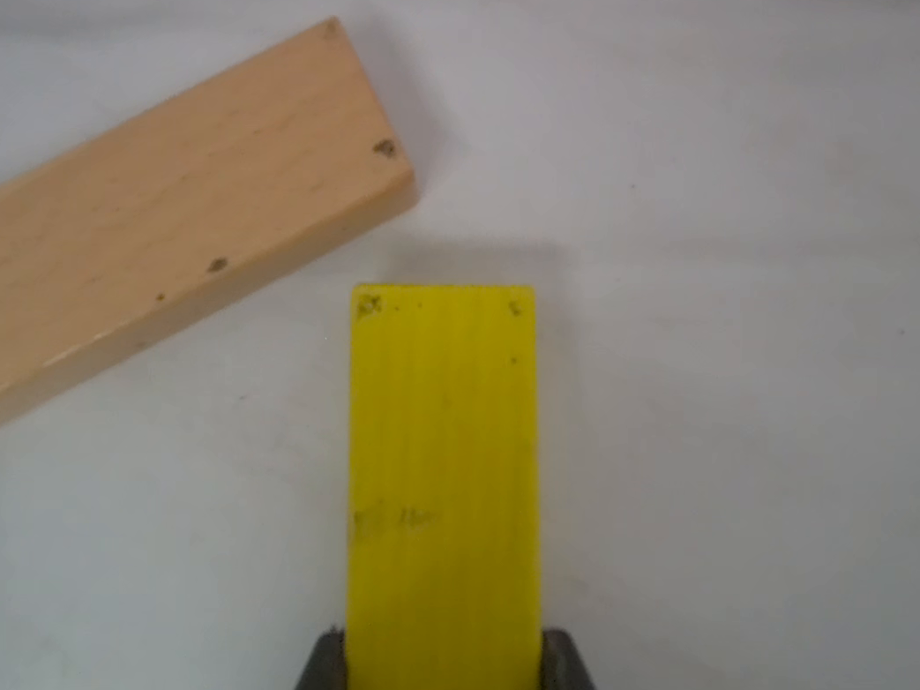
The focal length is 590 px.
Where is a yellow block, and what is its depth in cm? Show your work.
Position in the image: (443, 579)
Edges: (349, 588), (538, 588)
Apparent span = 538 - 349 = 189 px
Physical span: about 2.7 cm
Distance = focal length * physical span / apparent span = 590 * 2.7 / 189 = 8.4 cm
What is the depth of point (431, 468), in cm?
8.5
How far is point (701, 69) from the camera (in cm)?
10.8
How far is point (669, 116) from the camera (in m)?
0.107
